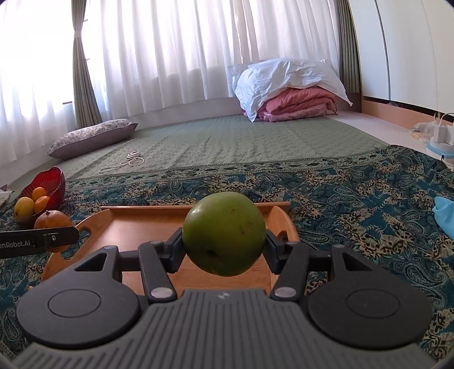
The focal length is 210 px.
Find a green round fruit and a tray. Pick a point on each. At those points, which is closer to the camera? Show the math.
Green round fruit: at (224, 233), depth ~ 10.7 cm
Tray: at (136, 227), depth ~ 35.2 cm
Compare the depths: 10.7 < 35.2
Answer: green round fruit
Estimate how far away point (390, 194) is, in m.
0.344
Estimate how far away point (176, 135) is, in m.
1.160
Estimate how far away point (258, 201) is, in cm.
39.6
